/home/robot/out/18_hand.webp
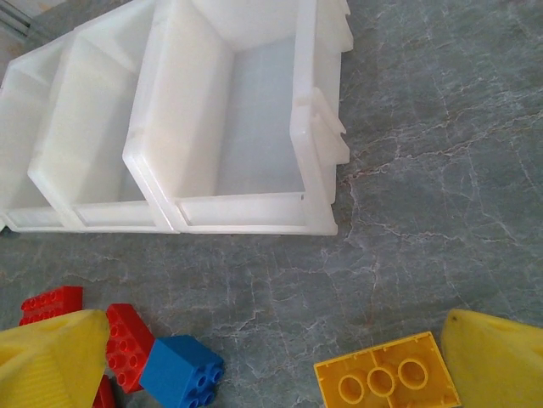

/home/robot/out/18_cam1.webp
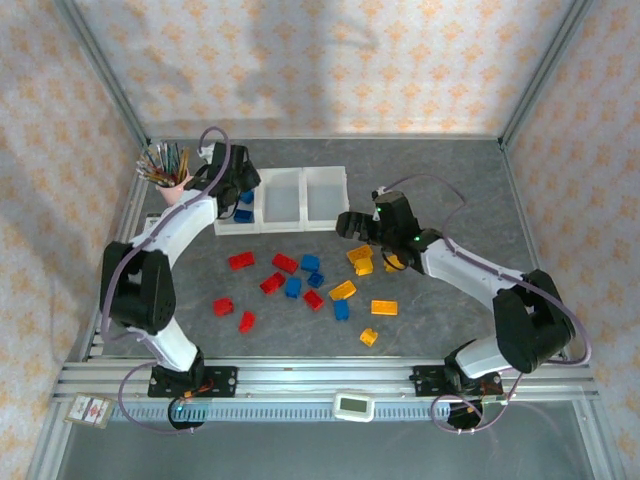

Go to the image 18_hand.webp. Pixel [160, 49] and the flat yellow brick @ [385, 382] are 244 millimeters apart.
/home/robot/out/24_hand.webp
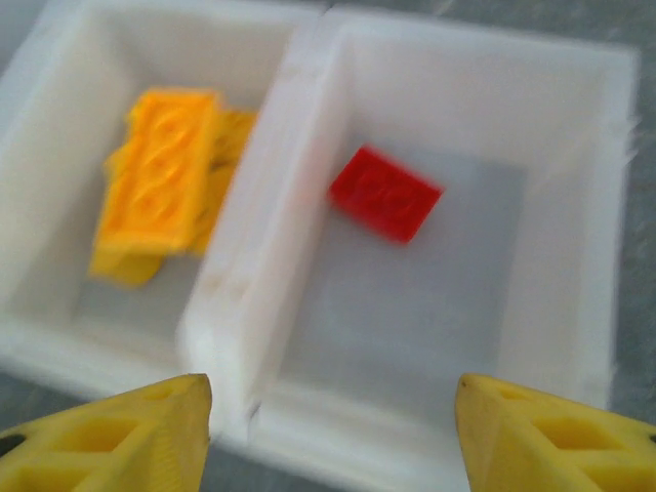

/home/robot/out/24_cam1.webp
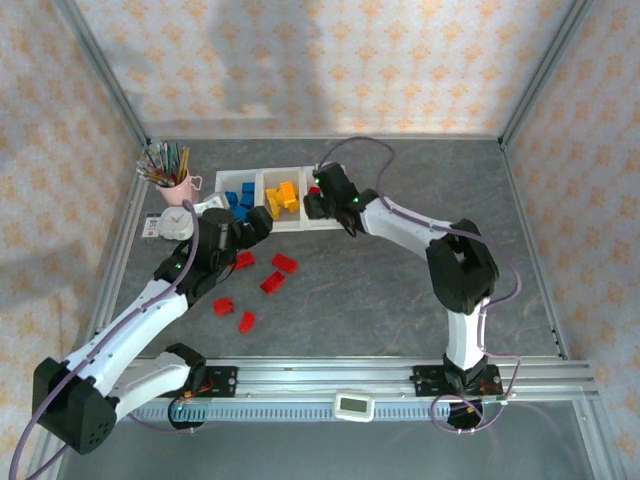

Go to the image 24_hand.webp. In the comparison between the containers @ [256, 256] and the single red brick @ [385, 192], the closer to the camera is the containers.
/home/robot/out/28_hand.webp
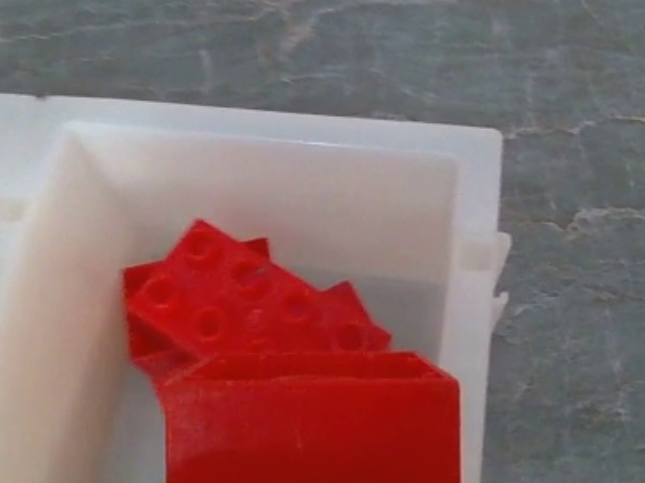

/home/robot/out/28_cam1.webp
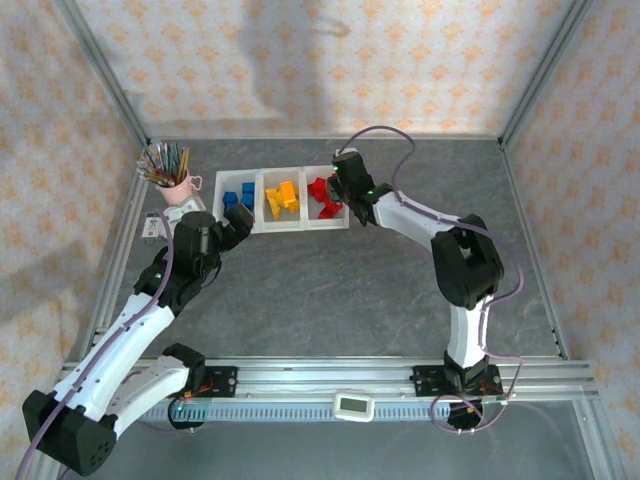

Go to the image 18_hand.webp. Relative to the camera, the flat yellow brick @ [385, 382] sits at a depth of 165 millimeters.
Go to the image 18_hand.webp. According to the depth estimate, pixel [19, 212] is 330 millimeters from the camera.
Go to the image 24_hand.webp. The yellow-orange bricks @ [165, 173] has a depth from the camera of 150 millimeters.
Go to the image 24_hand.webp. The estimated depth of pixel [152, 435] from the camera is 65 millimeters.
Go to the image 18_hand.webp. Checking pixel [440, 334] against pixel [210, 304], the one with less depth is pixel [440, 334].
